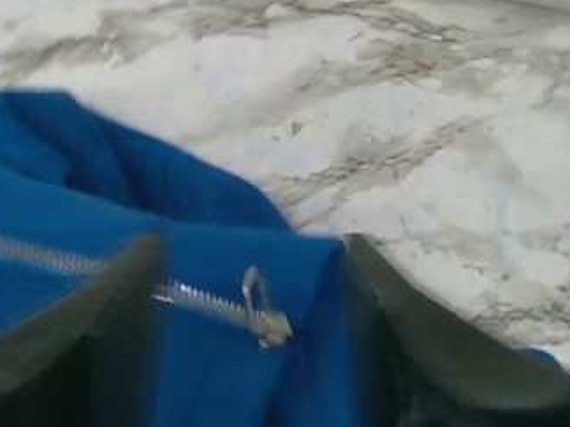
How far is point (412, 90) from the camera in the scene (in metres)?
0.382

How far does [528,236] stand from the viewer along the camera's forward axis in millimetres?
349

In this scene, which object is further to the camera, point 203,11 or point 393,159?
point 203,11

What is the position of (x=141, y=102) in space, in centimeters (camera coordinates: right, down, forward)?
(-8.7, -6.7, 41.4)

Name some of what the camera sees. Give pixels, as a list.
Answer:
- silver zipper slider [268, 313]

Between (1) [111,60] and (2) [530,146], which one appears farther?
(1) [111,60]

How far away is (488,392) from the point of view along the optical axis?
0.067 m

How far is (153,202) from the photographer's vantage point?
0.368m

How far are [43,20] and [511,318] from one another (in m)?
0.341

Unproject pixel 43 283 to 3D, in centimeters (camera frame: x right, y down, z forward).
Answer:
(-9.3, 2.7, 26.8)

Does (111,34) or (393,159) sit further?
(111,34)

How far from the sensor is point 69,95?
373mm

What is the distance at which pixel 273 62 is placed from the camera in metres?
0.404

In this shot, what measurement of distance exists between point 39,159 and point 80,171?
25mm

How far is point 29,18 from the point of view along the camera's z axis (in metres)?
0.449

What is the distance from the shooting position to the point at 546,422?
0.043 m

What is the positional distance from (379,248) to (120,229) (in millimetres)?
145
